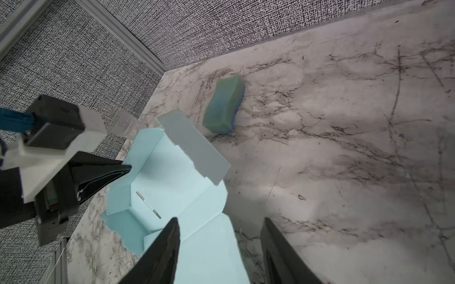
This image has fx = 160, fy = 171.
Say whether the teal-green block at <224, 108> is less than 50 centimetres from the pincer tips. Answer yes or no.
yes
